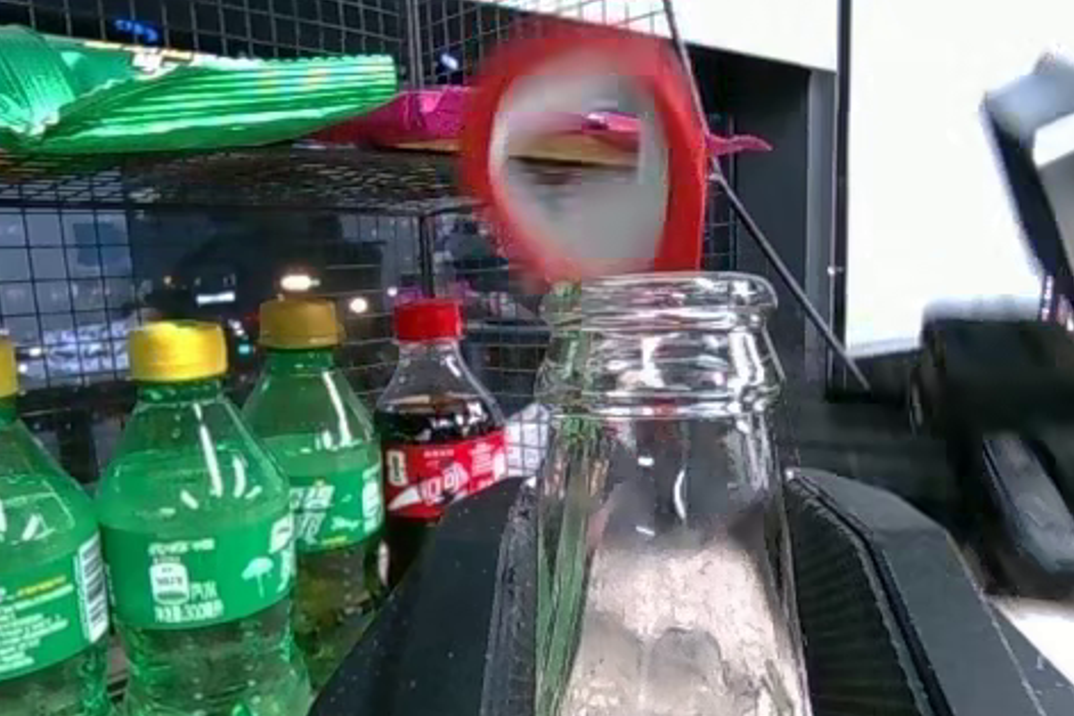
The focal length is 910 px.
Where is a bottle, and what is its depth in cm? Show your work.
Pixel: (194, 495)
Opposite edges: (110, 570), (293, 545)
Size in pixels = sqrt((293 - 110)^2 + (570 - 545)^2) = 185 px
Real size ≈ 5.9 cm
Distance = focal length * real size / size in pixels = 910 * 5.9 / 185 = 29.0 cm
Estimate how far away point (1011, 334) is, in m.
0.165
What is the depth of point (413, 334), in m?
0.401
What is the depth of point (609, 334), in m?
0.106
